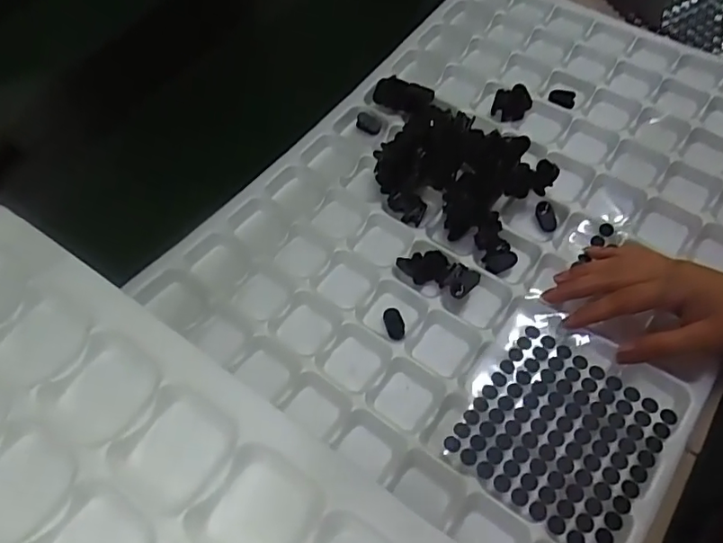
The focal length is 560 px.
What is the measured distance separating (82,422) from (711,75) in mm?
558

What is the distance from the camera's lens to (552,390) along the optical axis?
13.99 inches

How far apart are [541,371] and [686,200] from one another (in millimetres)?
190

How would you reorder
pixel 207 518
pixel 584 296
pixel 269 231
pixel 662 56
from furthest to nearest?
1. pixel 662 56
2. pixel 269 231
3. pixel 584 296
4. pixel 207 518

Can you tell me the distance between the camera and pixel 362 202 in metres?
0.45

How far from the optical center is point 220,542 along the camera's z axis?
0.20 meters

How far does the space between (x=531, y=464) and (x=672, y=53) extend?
0.41m

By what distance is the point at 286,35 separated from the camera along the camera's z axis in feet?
2.52

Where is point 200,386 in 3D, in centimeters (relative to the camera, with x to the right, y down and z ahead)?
(-6.6, 4.7, 22.8)

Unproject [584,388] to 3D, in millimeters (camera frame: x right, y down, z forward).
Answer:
(142, 75, 355)

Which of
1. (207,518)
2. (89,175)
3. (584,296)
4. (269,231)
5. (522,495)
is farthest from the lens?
(89,175)

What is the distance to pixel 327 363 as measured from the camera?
0.38 meters

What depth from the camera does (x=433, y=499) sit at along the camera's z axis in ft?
1.10

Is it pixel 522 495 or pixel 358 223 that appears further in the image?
pixel 358 223

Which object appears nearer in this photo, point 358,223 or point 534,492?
point 534,492

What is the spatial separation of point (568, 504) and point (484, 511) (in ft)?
0.16

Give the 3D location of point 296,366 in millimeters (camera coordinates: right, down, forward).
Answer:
(-43, 63, 369)

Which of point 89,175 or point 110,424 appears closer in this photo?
point 110,424

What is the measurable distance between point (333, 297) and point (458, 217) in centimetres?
11.2

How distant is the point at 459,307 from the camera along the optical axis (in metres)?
0.40

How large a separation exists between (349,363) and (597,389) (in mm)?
162

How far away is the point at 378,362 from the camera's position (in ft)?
1.25

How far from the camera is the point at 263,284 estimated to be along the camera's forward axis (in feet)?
1.34
